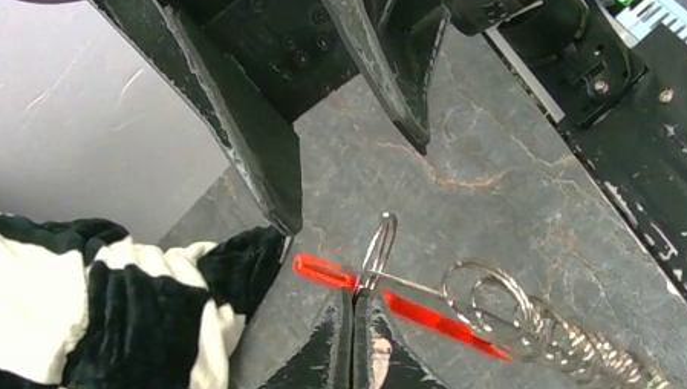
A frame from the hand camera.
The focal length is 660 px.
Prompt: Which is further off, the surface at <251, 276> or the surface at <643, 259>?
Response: surface at <251, 276>

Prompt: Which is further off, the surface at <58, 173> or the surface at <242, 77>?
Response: surface at <58, 173>

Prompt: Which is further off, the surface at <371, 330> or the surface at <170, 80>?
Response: surface at <170, 80>

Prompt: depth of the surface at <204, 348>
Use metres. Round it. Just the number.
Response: 0.68

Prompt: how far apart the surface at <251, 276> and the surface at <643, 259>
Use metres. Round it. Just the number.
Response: 0.43

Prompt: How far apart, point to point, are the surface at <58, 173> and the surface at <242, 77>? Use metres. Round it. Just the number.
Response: 0.76

